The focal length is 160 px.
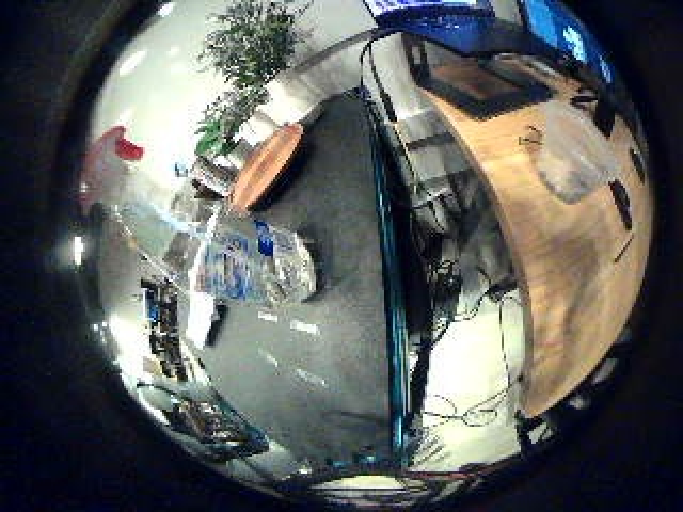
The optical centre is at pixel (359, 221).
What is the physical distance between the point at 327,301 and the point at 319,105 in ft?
1.43

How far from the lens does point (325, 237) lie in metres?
0.20

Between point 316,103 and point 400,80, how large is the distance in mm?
313

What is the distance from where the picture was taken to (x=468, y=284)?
71.6 cm

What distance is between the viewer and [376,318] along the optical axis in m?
0.14

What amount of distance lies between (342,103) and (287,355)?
53.7 centimetres

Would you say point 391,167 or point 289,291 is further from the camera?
point 391,167

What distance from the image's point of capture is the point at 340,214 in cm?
20.7

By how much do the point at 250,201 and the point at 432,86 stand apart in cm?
45.0

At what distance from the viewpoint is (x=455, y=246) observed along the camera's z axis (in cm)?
81.1

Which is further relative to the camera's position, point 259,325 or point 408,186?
point 408,186

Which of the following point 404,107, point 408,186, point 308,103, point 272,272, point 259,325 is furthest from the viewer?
point 408,186

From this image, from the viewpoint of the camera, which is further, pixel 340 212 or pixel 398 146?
pixel 398 146

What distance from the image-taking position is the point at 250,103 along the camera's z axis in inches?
11.07

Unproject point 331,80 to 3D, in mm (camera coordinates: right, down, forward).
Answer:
(-111, -456, 427)

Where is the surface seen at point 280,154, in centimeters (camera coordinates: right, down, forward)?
(-17.7, -12.9, 29.9)

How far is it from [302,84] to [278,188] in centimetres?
25.9

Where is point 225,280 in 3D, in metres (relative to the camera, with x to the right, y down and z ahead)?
(-0.097, 0.044, 0.083)

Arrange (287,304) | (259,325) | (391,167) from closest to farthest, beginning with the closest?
1. (287,304)
2. (259,325)
3. (391,167)

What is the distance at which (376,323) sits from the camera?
0.13 metres

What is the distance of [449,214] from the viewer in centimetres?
90.6

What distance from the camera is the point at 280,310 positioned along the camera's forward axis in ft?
0.59

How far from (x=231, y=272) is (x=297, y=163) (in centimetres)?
28.1
